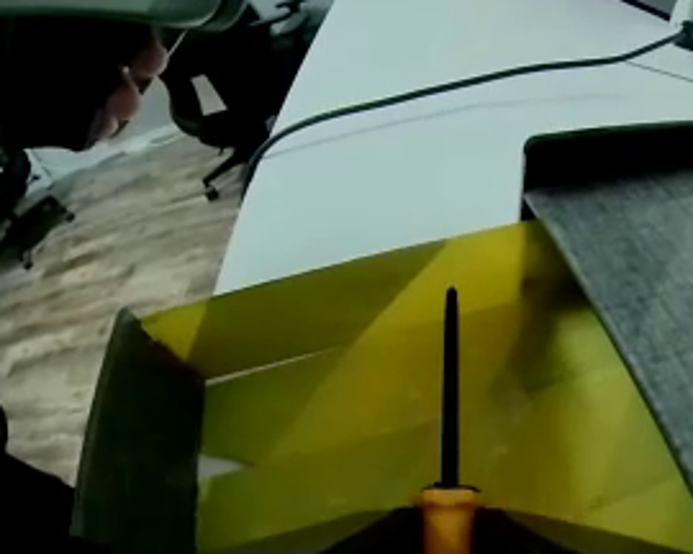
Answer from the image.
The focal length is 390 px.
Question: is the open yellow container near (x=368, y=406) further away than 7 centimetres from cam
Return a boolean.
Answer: true

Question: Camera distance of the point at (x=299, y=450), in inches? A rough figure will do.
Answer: approx. 6 inches

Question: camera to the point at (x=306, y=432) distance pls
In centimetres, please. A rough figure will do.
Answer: approx. 15 centimetres

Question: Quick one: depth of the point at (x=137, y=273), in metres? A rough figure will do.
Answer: approx. 1.69 metres

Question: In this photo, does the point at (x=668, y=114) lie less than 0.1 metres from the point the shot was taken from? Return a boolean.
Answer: false

